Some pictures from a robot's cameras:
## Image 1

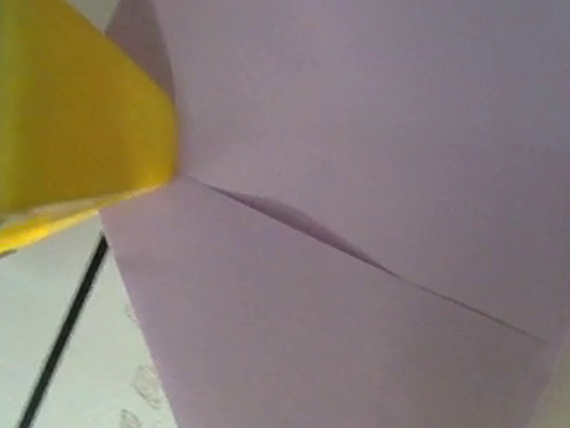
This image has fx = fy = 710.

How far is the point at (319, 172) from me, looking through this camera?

15.8 cm

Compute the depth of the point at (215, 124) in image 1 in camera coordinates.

16.9 cm

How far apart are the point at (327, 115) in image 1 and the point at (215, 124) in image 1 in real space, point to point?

2.8 cm

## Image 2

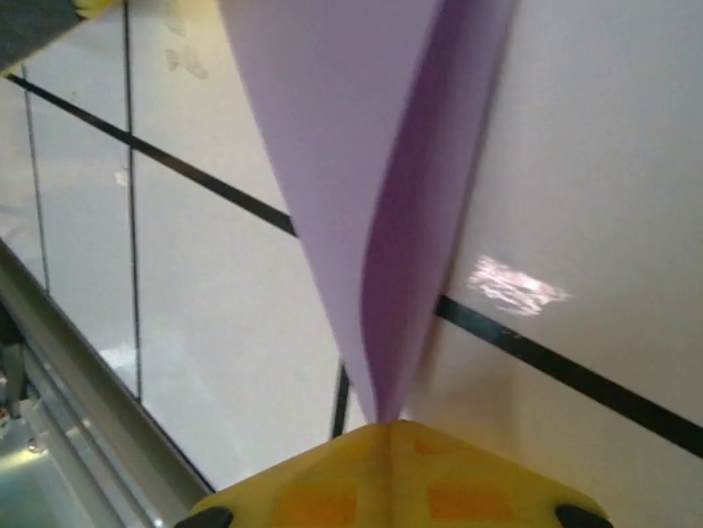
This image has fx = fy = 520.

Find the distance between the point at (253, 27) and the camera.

10.7 cm

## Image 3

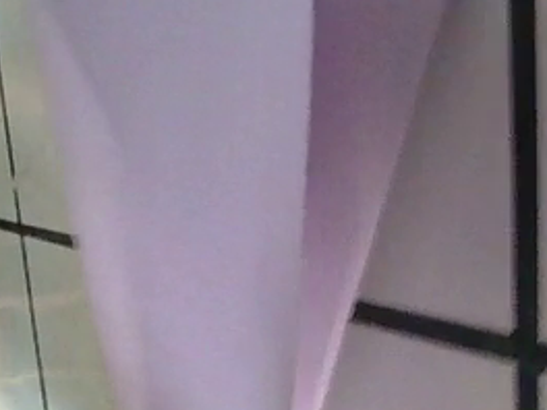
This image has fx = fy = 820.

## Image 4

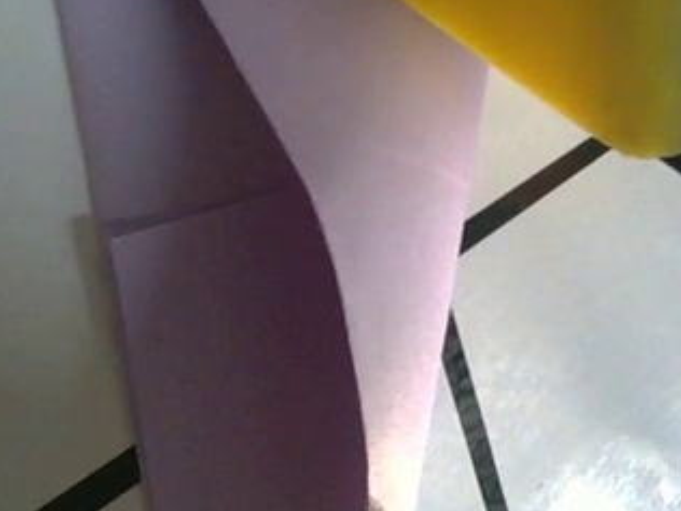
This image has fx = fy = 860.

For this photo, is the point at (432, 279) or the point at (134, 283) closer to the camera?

The point at (134, 283)

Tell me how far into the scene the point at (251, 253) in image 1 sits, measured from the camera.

16.0 cm

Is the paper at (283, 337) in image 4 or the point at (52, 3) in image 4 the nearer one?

The point at (52, 3) in image 4

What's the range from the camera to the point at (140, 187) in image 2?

16.2 cm

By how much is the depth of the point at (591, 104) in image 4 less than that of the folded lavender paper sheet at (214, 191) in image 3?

6.8 cm

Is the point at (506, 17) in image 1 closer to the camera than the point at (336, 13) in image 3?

No

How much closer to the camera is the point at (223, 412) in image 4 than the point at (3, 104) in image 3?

16.5 cm

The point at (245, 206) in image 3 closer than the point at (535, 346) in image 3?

No

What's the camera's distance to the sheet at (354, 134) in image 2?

9.2 cm

